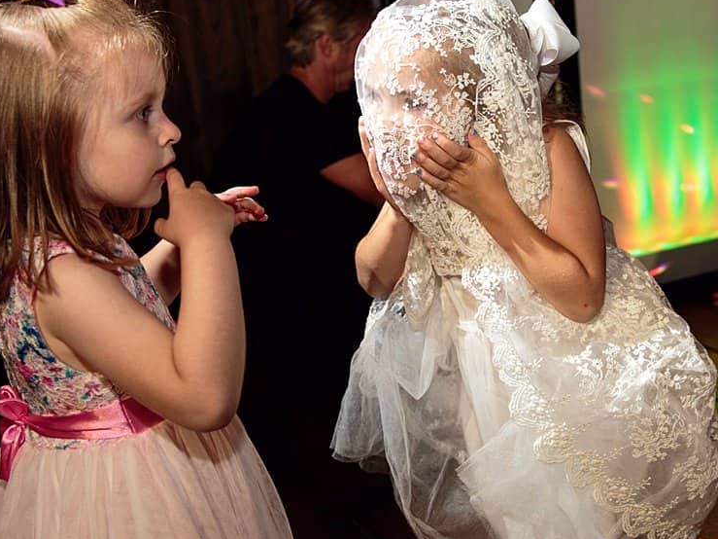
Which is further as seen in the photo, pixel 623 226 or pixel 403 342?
pixel 623 226

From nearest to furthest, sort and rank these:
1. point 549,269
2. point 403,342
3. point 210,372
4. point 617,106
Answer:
point 210,372, point 549,269, point 403,342, point 617,106

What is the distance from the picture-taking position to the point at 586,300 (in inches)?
55.5

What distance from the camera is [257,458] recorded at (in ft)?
4.82

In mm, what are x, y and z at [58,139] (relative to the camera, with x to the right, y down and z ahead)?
(-344, -149, 1214)

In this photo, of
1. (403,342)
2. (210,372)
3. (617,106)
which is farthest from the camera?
(617,106)

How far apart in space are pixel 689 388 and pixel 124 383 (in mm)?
783

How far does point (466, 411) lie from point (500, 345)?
15 cm

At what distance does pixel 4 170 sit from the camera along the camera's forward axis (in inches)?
48.3

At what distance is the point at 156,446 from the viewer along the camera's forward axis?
1.30 meters

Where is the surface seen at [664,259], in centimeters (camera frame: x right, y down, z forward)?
(111, -4, 383)

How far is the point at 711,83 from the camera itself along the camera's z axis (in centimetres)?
385

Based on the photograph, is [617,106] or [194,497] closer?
[194,497]

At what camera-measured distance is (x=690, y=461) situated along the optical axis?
149 centimetres

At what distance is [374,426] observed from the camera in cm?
171

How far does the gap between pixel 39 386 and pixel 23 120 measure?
32 cm

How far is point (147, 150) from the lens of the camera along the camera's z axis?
4.08 feet

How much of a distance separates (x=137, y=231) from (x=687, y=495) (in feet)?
2.87

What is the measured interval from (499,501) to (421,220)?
412 millimetres

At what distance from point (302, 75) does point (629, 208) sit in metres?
1.30

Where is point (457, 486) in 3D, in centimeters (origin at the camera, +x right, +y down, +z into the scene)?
(15, 33, 159)

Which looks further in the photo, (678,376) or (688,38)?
(688,38)

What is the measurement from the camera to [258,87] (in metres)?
4.58
